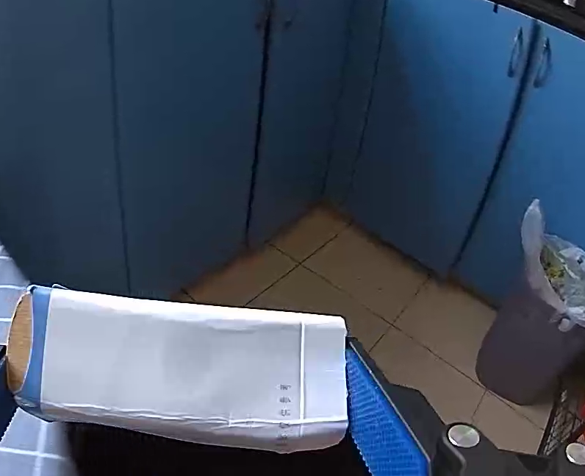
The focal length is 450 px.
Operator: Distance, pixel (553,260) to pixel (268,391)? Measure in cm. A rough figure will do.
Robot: 95 cm
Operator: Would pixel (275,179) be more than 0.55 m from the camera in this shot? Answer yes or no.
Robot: Yes
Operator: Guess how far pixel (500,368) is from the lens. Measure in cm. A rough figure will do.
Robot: 94 cm
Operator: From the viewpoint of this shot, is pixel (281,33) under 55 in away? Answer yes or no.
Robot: Yes
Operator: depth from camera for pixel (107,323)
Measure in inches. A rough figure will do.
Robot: 4 in
